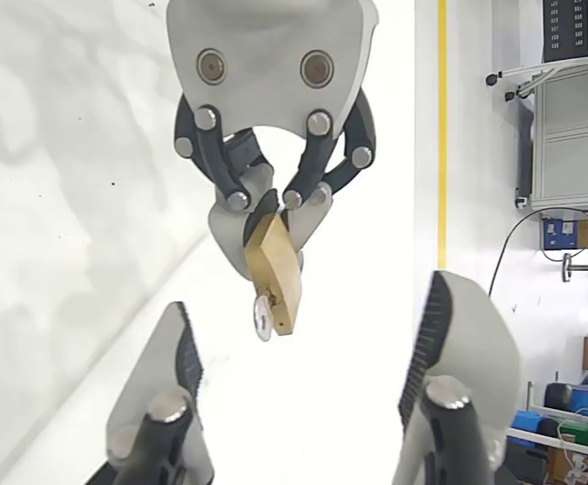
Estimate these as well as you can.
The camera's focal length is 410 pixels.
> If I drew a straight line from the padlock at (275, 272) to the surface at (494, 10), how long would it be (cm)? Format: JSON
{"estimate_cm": 320.1}
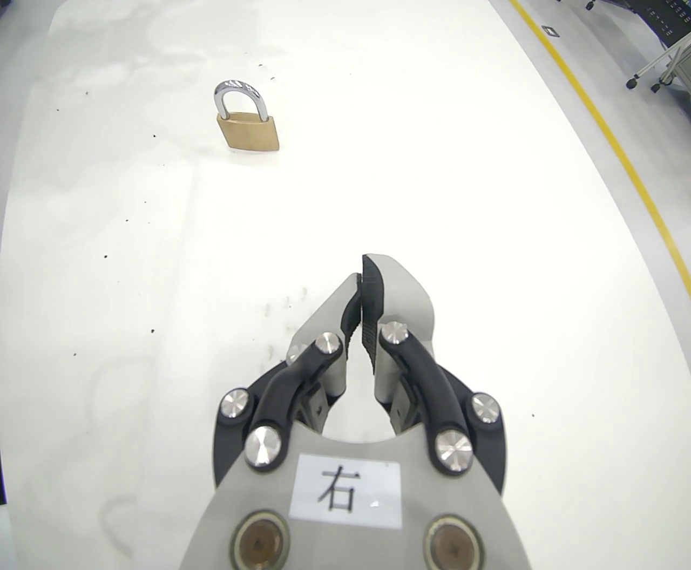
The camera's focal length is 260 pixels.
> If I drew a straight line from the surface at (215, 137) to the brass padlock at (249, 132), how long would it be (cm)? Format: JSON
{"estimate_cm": 4.7}
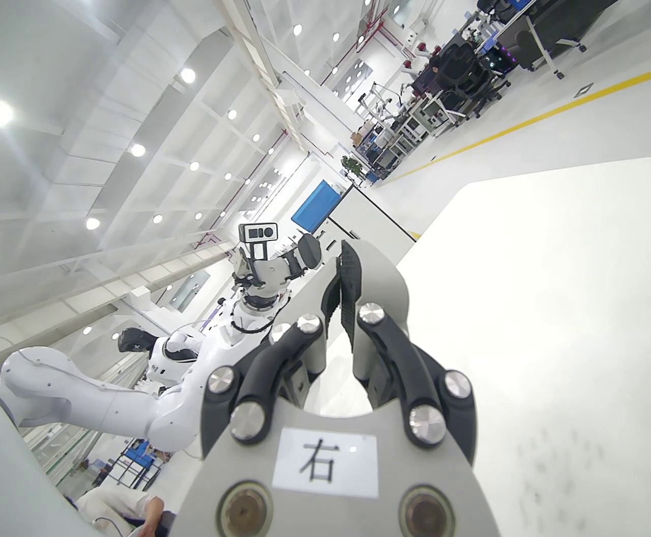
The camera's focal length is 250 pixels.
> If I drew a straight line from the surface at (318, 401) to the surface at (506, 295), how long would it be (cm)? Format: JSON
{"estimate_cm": 44.0}
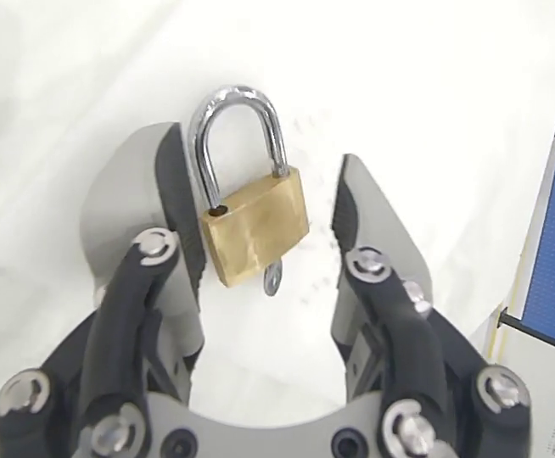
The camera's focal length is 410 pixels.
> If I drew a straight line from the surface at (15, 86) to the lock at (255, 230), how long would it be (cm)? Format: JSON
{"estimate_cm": 9.4}
